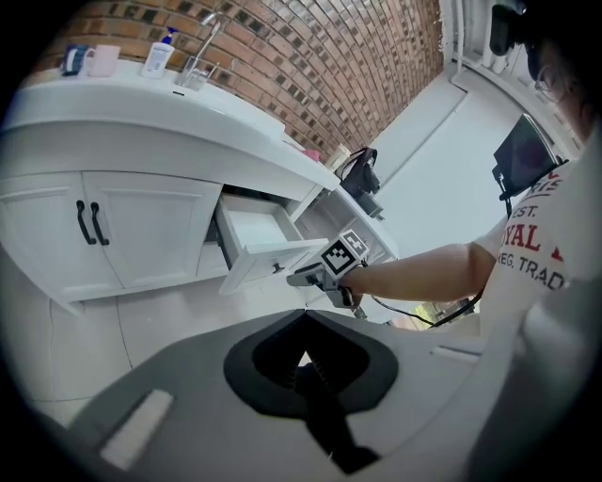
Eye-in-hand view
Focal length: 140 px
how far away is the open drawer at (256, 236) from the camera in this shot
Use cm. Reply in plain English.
The open drawer at (256, 236) appears at a camera distance of 46.5 centimetres.
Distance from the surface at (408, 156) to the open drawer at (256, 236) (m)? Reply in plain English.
Going straight from the open drawer at (256, 236) to the surface at (408, 156) covers 1.582 metres.
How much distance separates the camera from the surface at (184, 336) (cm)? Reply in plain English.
The distance between the lens and the surface at (184, 336) is 46.8 centimetres.
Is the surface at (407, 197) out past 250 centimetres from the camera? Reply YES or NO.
NO
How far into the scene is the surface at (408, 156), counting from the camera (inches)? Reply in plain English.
From the lens, the surface at (408, 156) is about 43.2 inches away.
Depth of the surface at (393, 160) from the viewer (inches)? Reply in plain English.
In this image, the depth of the surface at (393, 160) is roughly 46.7 inches.
